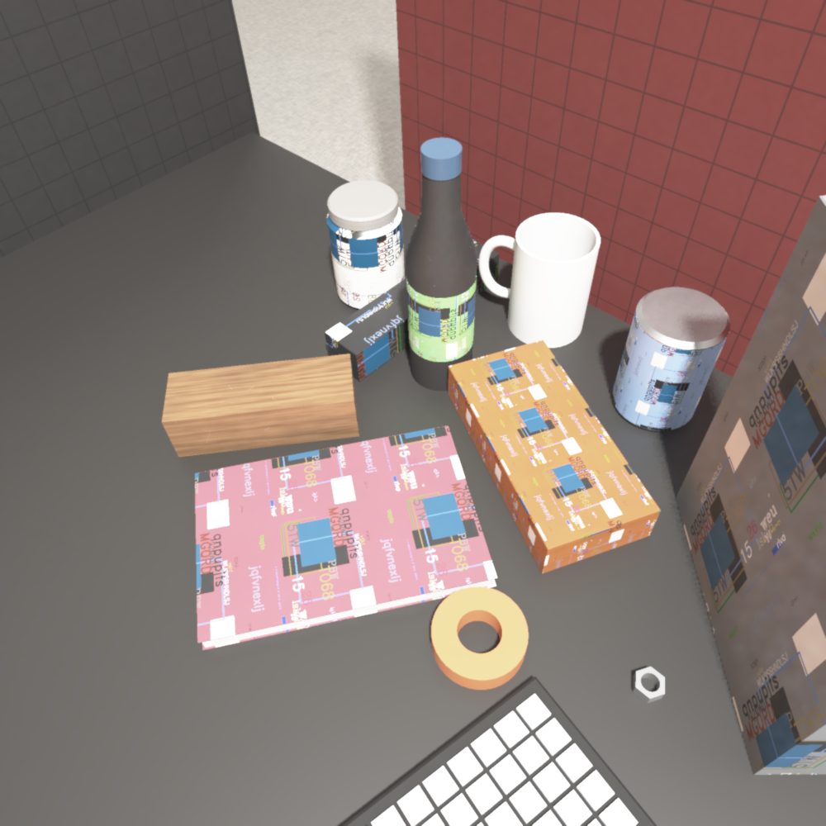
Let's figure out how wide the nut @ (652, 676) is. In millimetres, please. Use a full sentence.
The nut @ (652, 676) measures 22mm across.
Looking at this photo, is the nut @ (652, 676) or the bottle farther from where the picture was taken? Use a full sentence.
Of the nut @ (652, 676) and the bottle, the camera is farther from the bottle.
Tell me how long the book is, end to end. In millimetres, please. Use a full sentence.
The true length of the book, not its pixel size, is 221mm.
